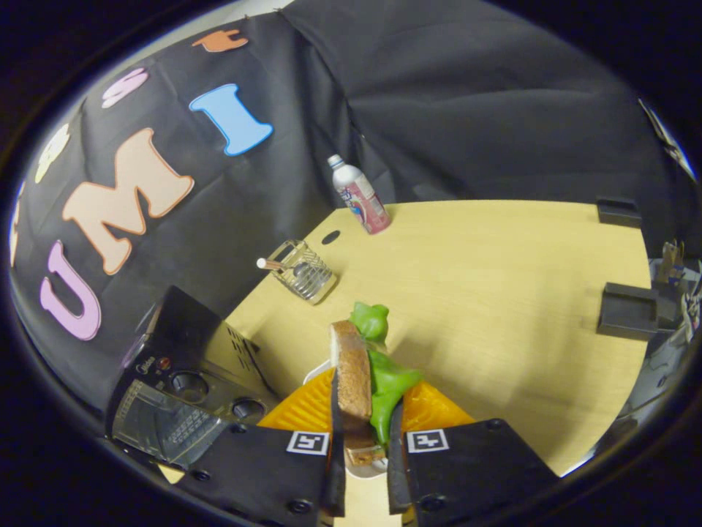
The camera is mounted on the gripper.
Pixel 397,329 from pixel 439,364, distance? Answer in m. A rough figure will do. Around 0.08m
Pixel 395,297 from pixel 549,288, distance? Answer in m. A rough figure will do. Around 0.20m
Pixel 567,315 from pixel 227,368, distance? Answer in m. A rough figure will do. Around 0.35m
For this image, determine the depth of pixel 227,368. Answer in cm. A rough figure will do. Around 20cm
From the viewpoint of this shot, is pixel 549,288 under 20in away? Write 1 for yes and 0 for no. 1
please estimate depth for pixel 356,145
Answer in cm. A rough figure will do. Around 80cm
